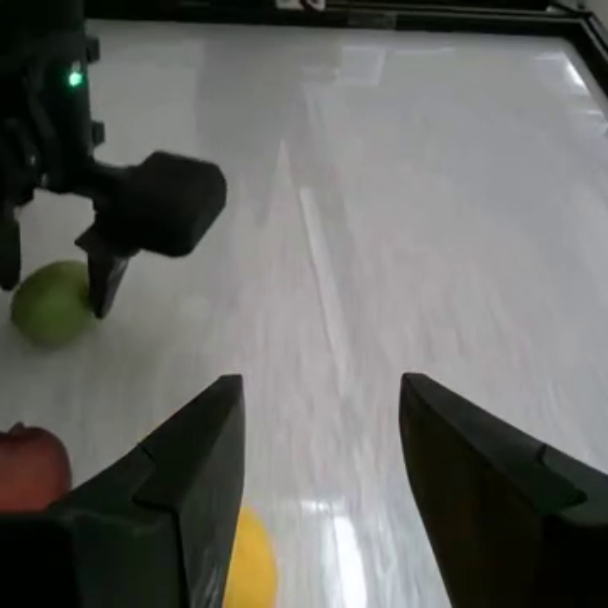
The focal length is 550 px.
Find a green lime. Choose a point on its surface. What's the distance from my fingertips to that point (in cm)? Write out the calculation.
Where the fingertips would meet: at (329, 403), depth ≈ 10.9 cm
Green lime: at (51, 309), depth ≈ 32.0 cm
Ahead = object depth - fingertip depth = 32.0 - 10.9 = 21.1 cm
Right of the fingertips ≈ -14.1 cm
Down from the fingertips ≈ -1.8 cm
Total distance = √(ahead² + right² + down²) = √(21.1² + (-14.1)² + (-1.8)²) = 25.4 cm
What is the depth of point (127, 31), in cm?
54.9
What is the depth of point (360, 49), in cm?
56.8
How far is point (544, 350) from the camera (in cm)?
38.1
